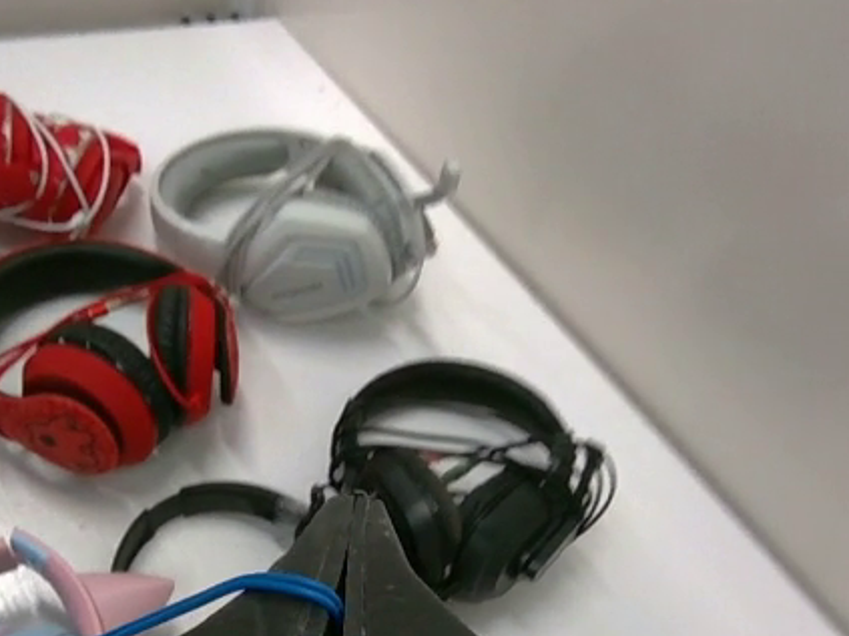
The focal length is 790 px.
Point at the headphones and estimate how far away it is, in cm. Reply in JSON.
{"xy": [334, 239], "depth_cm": 52.9}
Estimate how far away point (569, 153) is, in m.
0.606
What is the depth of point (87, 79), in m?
0.709
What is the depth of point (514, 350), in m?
0.637
